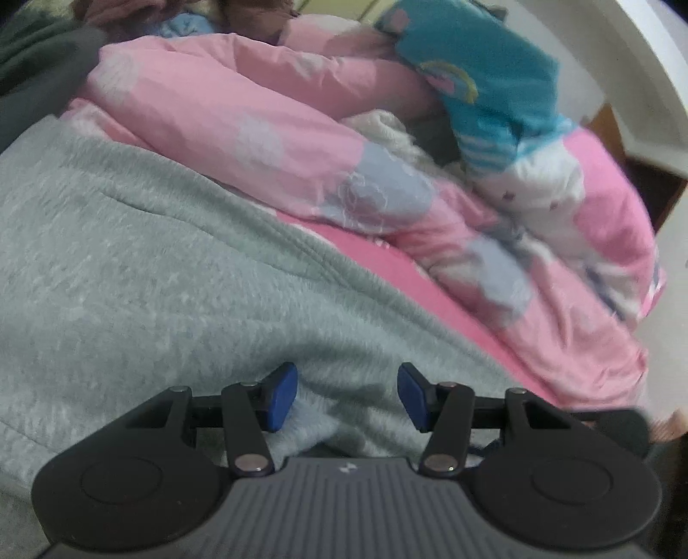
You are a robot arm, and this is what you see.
- the pink quilt near (241, 108) depth value (m): 0.247
- more remote of the spot at (183, 358) and the spot at (525, 67): spot at (525, 67)
- the spot at (429, 296) camera depth (m): 0.402
- the spot at (505, 310) range from camera (m): 0.449
- the spot at (596, 166) camera depth (m): 0.499
